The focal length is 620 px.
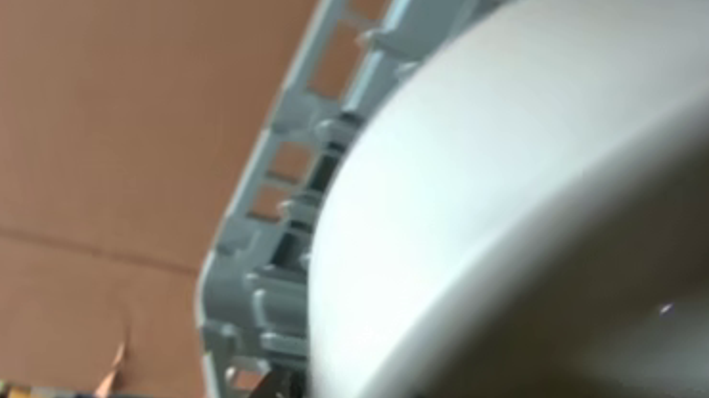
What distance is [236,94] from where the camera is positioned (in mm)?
466

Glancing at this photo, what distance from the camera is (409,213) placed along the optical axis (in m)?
0.085

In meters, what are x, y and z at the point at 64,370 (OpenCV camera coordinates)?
(-0.252, 0.149, 0.537)

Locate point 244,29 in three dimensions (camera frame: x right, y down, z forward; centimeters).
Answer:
(-7.9, -12.2, 44.3)

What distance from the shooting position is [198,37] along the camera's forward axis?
1.430ft

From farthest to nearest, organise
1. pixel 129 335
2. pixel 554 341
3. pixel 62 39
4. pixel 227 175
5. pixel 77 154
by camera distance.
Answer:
pixel 129 335 > pixel 227 175 > pixel 77 154 > pixel 62 39 > pixel 554 341

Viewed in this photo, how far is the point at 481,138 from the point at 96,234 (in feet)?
1.508

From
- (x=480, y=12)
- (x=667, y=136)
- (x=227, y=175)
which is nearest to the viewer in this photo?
(x=667, y=136)

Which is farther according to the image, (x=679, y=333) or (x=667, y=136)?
(x=679, y=333)

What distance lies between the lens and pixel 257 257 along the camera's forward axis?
0.435 meters

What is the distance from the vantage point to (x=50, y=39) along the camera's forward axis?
40.5cm

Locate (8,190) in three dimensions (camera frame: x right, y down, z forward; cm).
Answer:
(-25.3, -0.6, 44.8)

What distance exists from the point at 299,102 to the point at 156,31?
12.1 cm

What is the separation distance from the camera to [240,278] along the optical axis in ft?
1.427

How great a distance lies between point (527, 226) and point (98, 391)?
0.573 m

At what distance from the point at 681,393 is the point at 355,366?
0.107m

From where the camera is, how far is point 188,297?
54.4cm

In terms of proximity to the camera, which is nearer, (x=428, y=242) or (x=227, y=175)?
(x=428, y=242)

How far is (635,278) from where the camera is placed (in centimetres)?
14.4

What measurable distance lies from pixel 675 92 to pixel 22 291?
0.522 m

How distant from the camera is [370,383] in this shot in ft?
0.246

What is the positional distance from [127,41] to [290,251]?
18.4 centimetres
